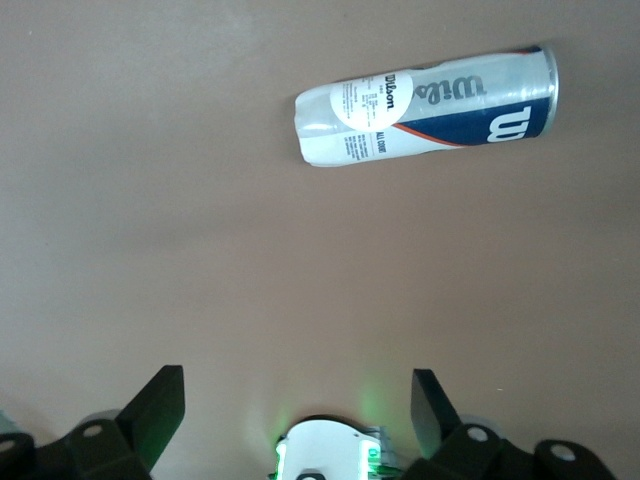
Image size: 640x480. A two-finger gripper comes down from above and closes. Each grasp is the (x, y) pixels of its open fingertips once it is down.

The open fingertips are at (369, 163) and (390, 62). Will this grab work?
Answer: Yes

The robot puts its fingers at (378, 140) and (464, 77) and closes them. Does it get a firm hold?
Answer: No

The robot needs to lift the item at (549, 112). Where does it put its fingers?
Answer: [[411, 56], [419, 159]]

